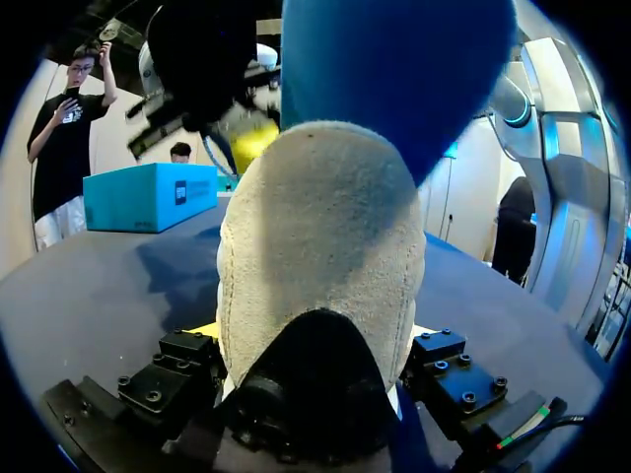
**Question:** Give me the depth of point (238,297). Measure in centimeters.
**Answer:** 6.5 cm

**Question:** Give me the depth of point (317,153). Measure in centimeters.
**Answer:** 6.1 cm

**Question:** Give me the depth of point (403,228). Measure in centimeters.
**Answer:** 6.7 cm

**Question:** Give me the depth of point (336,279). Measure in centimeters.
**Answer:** 6.3 cm

